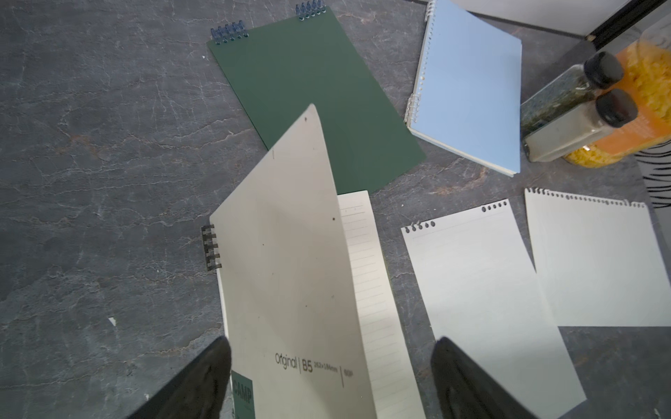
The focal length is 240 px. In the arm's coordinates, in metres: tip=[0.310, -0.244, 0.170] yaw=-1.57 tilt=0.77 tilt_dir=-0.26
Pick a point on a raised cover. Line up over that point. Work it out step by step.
Raised cover: pixel (290, 272)
Spot straight below the gripper: (296, 305)
Error right in the picture ~ -0.016 m
Error up in the picture ~ 0.028 m
Picture right, in the arm's axes = (cos(yaw), sin(yaw)) = (cos(-1.57), sin(-1.57)) = (0.001, -1.000)
Picture up, in the arm's axes = (-sin(yaw), cos(yaw)) = (1.000, 0.001)
Move = error right * picture right + error up * picture up = -0.016 * (0.001, -1.000) + 0.028 * (1.000, 0.001) = (0.028, 0.016) m
New position = tip + move = (0.310, -0.244) + (0.028, 0.016) = (0.338, -0.228) m
Distance to move = sqrt(0.028**2 + 0.016**2) = 0.032 m
Lined up before moving (within 0.02 m)? 0.032 >= 0.02, so no
